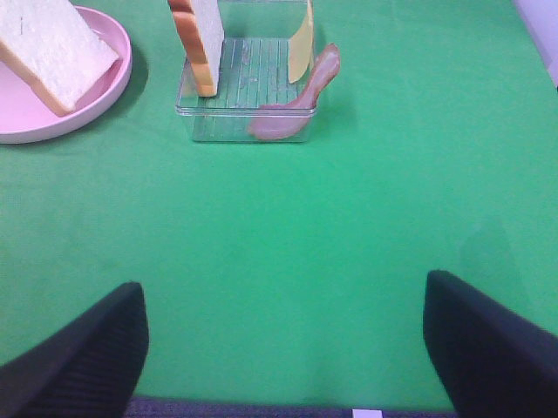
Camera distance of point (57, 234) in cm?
about 37.1 centimetres
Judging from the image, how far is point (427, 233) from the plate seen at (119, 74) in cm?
about 36.0 centimetres
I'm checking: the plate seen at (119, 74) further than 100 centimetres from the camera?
nope
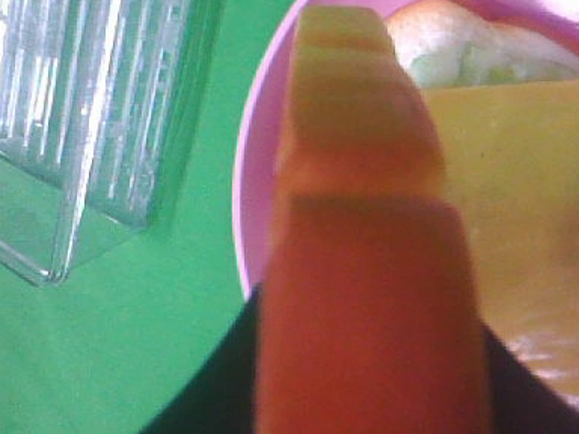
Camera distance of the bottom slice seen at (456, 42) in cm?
about 21.0 centimetres
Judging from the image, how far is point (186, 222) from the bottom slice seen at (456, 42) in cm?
about 14.1 centimetres
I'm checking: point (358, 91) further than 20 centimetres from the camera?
nope
